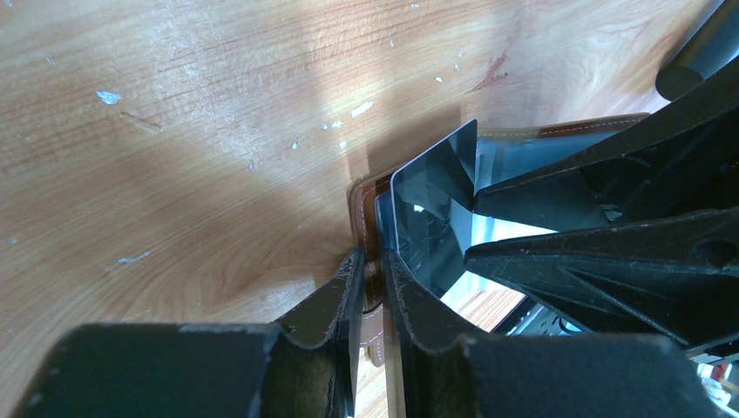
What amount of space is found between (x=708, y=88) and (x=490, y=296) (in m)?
0.173

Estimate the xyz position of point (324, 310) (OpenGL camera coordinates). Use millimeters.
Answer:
(-12, -22, -86)

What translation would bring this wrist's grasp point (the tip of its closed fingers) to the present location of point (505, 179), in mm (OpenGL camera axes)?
(63, 33, -29)

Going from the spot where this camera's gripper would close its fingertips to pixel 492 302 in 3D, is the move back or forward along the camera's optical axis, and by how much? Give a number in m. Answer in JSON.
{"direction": "forward", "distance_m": 0.122}

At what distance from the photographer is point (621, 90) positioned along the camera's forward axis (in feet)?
0.918

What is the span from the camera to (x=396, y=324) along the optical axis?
0.258ft

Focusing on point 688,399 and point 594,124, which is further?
point 594,124

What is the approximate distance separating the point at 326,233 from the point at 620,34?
23.6 centimetres

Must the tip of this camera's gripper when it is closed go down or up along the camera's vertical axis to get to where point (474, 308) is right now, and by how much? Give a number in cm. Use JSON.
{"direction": "down", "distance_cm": 4.8}

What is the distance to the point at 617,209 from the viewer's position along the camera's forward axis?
0.157m

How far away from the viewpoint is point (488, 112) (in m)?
0.175

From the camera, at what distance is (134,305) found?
100 mm

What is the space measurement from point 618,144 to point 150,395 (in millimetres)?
163

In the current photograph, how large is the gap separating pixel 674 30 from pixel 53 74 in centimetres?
41.0

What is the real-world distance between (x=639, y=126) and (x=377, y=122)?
0.099 meters

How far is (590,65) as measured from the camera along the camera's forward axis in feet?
0.750

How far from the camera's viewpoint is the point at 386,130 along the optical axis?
136mm

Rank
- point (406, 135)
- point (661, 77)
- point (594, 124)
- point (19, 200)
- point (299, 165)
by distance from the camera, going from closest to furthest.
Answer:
1. point (19, 200)
2. point (299, 165)
3. point (406, 135)
4. point (594, 124)
5. point (661, 77)

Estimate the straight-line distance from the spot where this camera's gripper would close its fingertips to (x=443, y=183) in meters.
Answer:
0.043

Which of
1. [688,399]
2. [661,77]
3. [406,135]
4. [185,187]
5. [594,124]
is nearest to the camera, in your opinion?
[688,399]

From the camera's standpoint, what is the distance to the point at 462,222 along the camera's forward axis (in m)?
0.176

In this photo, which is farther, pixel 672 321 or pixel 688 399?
pixel 672 321

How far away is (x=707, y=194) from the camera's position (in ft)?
0.463

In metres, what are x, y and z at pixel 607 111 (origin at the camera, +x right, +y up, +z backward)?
(0.173, 0.075, -0.279)

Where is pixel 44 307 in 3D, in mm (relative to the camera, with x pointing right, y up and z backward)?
(-77, -22, -86)

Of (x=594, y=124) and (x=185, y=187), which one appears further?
(x=594, y=124)

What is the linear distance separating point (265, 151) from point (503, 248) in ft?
0.308
